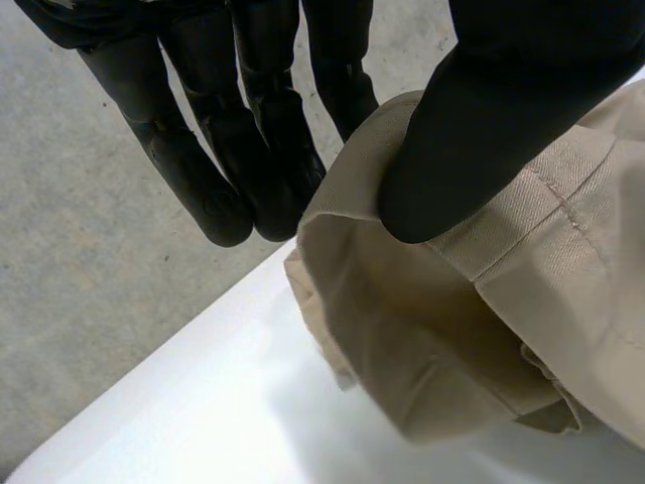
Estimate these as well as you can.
1. Please tell me the depth of the spot at pixel (41,393) as seen from the camera.
55.3 cm.
2. How far from the spot at pixel (54,291) is the spot at pixel (318,413)?
43.7 cm.
3. So how far away from us is the spot at pixel (51,452) in this picture?
51.4 cm.
4. Which is at a greater distance from the camera, the spot at pixel (259,440) or the spot at pixel (18,145)?
The spot at pixel (18,145).
5. How far is the spot at pixel (134,247) from me, looking through this camera?
57.9 cm.
6. From the camera's point of view, is the spot at pixel (318,413) or the spot at pixel (54,291) farther away?
The spot at pixel (54,291).
7. Any idea how far the spot at pixel (18,145) is from the spot at pixel (134,247)?
19.1 cm.
8. How far off is the spot at pixel (259,440) from the spot at pixel (41,393)?
40.9 cm.
